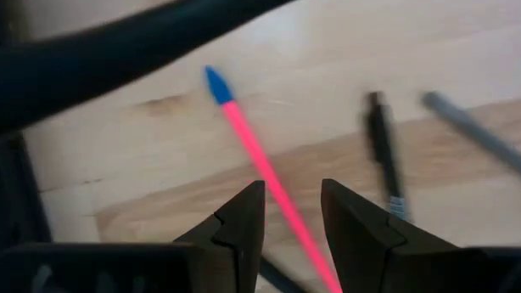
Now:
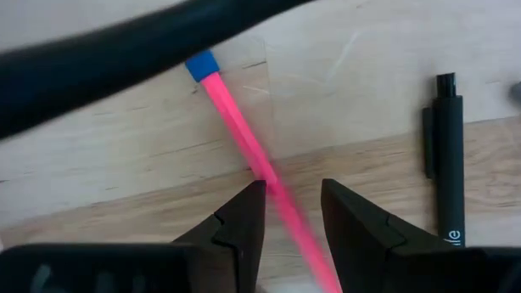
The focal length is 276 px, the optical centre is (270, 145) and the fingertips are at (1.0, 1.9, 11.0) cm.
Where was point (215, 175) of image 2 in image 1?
[230, 169]
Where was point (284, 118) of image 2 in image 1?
[275, 127]
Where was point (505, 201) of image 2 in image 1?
[435, 176]
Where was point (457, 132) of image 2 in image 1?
[392, 129]
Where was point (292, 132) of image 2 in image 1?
[281, 136]
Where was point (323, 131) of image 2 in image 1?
[301, 134]
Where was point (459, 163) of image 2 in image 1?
[397, 151]
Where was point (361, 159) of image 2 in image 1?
[328, 151]
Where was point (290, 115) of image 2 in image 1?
[278, 124]
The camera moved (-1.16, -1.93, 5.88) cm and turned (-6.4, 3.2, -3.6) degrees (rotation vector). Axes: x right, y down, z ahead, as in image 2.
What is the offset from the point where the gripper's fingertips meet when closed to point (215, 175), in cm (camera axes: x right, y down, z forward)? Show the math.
In image 1: (230, 169)
Lens distortion: small
Corrected for the turn = (230, 169) rotated by (6.4, -3.2, 3.6) degrees = (214, 135)
Parallax in y = 135 - 175 = -40 px
Pixels from centre = 135 - 145 = -10 px
Depth = (focal length * move down - pixels from centre * move ahead) / parallax = (276 * (-1.93) - (-10) * 5.88) / (-40) = (-532.68 - (-58.8)) / (-40) = -473.88 / (-40) = 11.8 cm
Right of the camera = (x - centre x) * depth / focal length = (215 - 270) * 11.8 / 276 = -2.4 cm
Down from the camera = (y - centre y) * depth / focal length = (175 - 145) * 11.8 / 276 = 1.3 cm
From the fingertips = (right, down, depth) - fingertips = (-2.4, 1.3, 11.8) - (1.0, 1.9, 11.0) = (-3.4, -0.6, 0.8) cm
If I closed now, would that point be between the fingertips? maybe
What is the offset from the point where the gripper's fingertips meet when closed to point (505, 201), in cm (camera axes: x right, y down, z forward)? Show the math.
In image 1: (435, 176)
Lens distortion: small
Corrected for the turn = (435, 176) rotated by (6.4, -3.2, 3.6) degrees = (412, 154)
Parallax in x = 412 - 505 = -93 px
Pixels from centre = 412 - 270 = 142 px
Depth = (focal length * move right - pixels from centre * move ahead) / parallax = (276 * (-1.16) - 142 * 5.88) / (-93) = (-320.16 - 834.96) / (-93) = -1155.12 / (-93) = 12.4 cm
Right of the camera: about 10.7 cm
Down from the camera: about 2.6 cm
From the fingertips = (right, down, depth) - fingertips = (10.7, 2.6, 12.4) - (1.0, 1.9, 11.0) = (9.7, 0.7, 1.4) cm
If I closed now, would that point be between the fingertips? no
